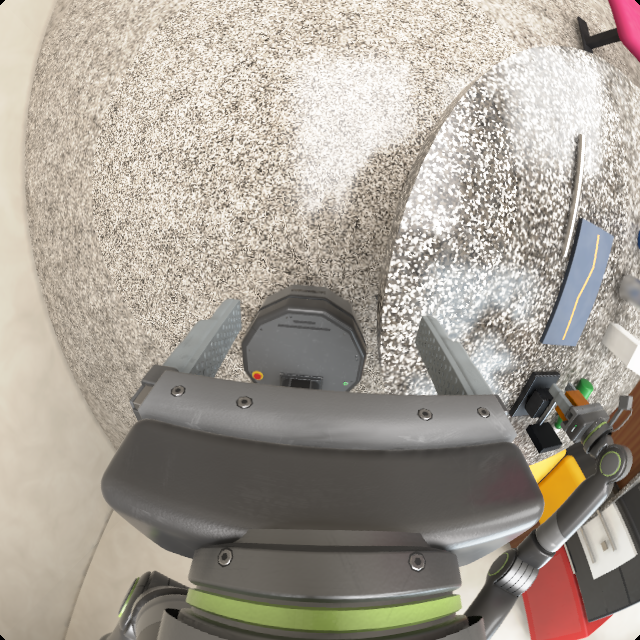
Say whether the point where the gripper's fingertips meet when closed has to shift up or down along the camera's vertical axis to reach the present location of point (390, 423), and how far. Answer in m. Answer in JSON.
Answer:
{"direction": "down", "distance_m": 0.026}

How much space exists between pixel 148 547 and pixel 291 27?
12.789 feet

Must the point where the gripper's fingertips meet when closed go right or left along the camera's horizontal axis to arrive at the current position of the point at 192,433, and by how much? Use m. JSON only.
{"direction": "left", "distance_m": 0.038}

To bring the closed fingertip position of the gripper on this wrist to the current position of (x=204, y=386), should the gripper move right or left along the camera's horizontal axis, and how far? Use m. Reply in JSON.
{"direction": "left", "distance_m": 0.040}

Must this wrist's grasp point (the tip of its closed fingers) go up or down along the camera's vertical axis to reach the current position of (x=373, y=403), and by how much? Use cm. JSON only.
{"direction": "down", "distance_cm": 2.3}

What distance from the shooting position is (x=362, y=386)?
4.775 feet

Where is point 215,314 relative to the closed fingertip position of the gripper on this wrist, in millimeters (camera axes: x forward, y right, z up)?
(-24, -63, 4)

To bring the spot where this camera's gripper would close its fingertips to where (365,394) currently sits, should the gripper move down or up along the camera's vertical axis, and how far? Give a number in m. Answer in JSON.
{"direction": "down", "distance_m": 0.021}

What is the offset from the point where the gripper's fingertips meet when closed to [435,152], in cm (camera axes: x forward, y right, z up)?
(13.1, 15.0, 22.8)

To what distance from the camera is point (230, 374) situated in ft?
4.788

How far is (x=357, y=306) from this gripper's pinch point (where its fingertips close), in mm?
1081

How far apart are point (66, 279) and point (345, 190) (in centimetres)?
179.7

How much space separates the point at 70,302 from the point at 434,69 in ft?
7.978

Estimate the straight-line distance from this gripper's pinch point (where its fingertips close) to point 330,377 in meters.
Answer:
0.967

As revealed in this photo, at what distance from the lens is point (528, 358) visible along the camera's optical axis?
17.48 inches

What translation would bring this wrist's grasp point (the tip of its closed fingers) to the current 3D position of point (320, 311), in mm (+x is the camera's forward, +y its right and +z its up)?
(803, -5, 31)

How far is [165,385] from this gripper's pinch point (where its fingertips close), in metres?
0.109

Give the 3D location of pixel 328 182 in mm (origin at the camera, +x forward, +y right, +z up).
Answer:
(980, 34, 546)

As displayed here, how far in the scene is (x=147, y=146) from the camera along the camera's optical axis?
0.886 metres

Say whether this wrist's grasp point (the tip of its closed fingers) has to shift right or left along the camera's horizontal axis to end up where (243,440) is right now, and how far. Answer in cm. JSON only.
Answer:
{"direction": "left", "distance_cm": 2.5}
